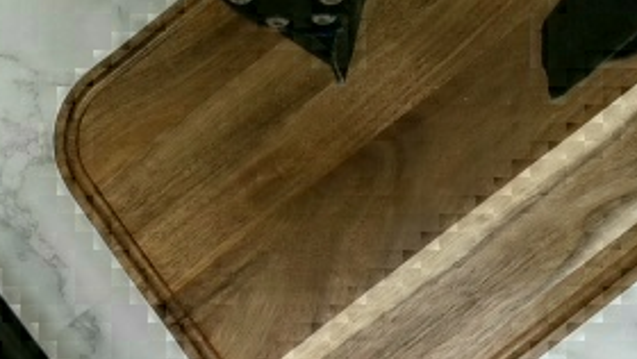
Operator: Find the distance between the spot at (19, 287) and the camera. Reply in plain English.
Robot: Approximately 45.6 centimeters.
Operator: Depth reading at the spot at (260, 253)? Reply in plain English.
Robot: Around 43.0 centimeters.
Operator: Tell me if the brown cutting board at (367, 237) is nearer to the camera than 20 centimeters. Reply YES or NO.
Robot: NO
